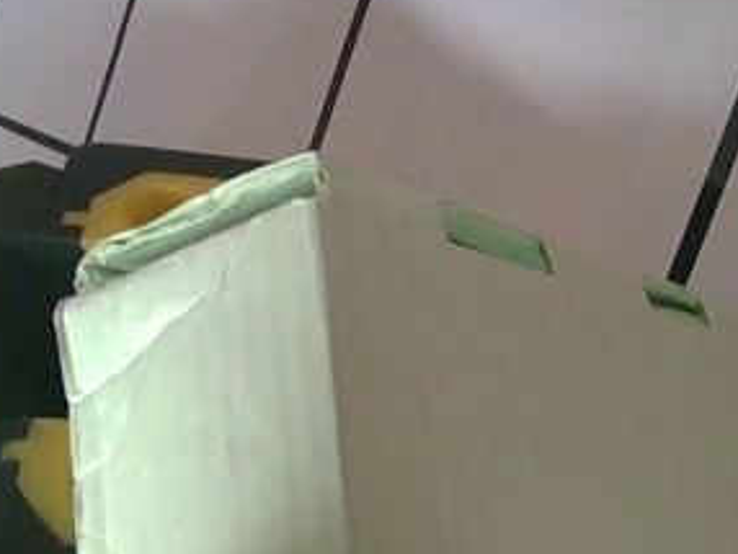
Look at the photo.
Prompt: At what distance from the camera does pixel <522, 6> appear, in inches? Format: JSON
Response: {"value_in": 8.4}

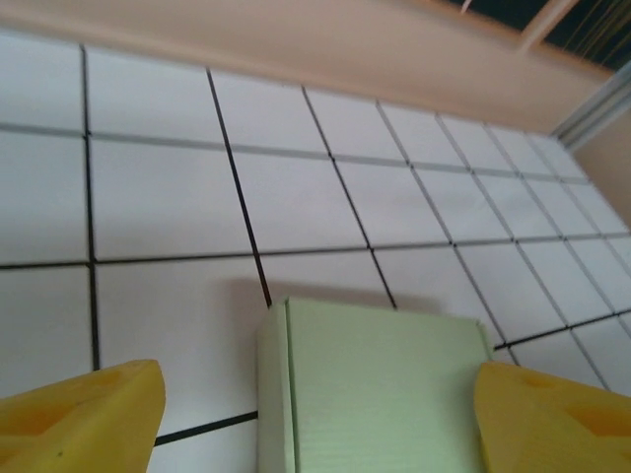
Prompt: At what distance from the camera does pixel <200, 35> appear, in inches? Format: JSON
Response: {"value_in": 14.4}

